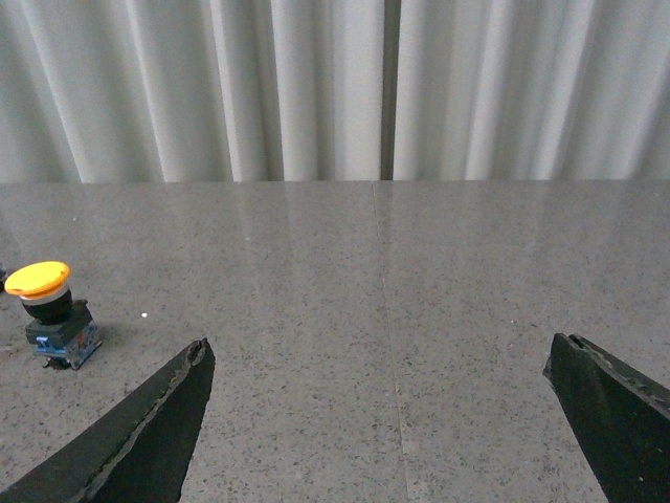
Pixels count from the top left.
What margin of depth does the surface at (x=579, y=21) have over the surface at (x=590, y=339)?
[A] 14.1 inches
[B] 8.7 inches
[C] 23.1 inches

[B]

Depth of the surface at (x=278, y=454) from the viewer?
[A] 4.8 inches
[B] 21.8 inches
[C] 10.2 inches

[C]

Find the depth of the surface at (x=102, y=292).
[A] 11.2 inches
[B] 16.1 inches

[B]

Is the surface at (x=623, y=17) out past 10 inches from the camera?
[A] No
[B] Yes

[B]

Depth reading at the surface at (x=653, y=257)?
[A] 9.3 inches
[B] 18.1 inches
[C] 4.8 inches
[D] 2.4 inches

[B]

How far from the camera would you say the surface at (x=21, y=327) is?
[A] 6.7 inches
[B] 14.4 inches

[B]

